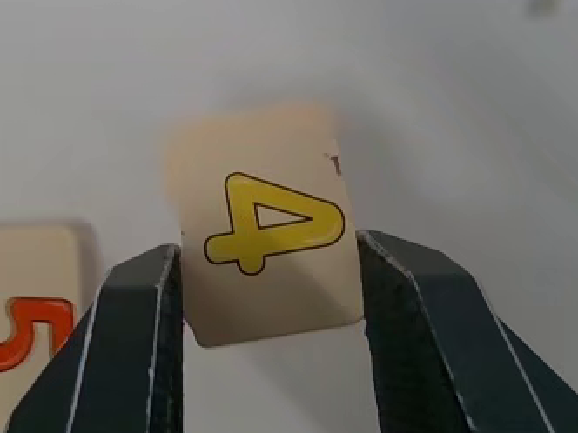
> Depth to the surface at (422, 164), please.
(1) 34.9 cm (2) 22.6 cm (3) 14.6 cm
3
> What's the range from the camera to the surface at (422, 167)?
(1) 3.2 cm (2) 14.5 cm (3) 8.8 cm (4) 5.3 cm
2
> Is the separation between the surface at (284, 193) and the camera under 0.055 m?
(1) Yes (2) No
2
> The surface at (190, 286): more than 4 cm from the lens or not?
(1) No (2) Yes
2
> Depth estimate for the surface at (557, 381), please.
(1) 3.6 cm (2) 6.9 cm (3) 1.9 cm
2
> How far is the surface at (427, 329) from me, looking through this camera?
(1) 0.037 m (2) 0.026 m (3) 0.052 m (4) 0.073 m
4
